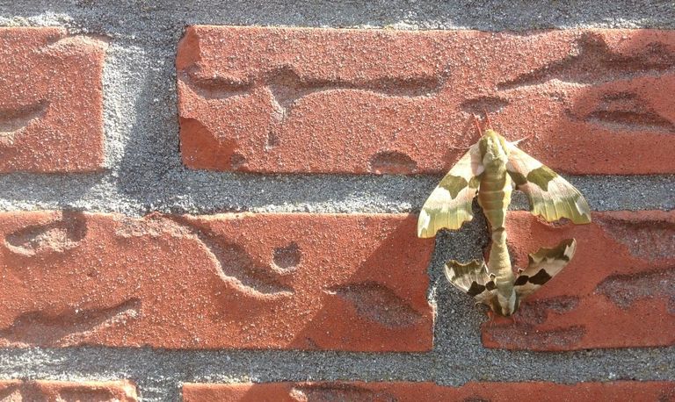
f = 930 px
<question>i need the depth for the red brick at pixel (597, 284)</question>
<answer>approx. 0.316 m</answer>
<question>need distance the pair of mating moth at pixel (495, 201) to the red brick at pixel (597, 284)</question>
<answer>approx. 0.046 m</answer>
<question>How much distance separates the camera from the pair of mating moth at pixel (495, 201)?</question>
<answer>approx. 0.309 m</answer>
<question>What's the distance from my viewpoint to point (229, 75)?</question>
<answer>approx. 0.308 m</answer>
<question>I want to know how far point (431, 46) is from point (229, 75).</question>
<answer>approx. 0.068 m</answer>
<question>Any idea how far point (175, 76) is from point (455, 60)?</question>
<answer>approx. 0.093 m</answer>
<question>Find the distance between point (431, 46) and the camera.</question>
<answer>approx. 0.308 m</answer>
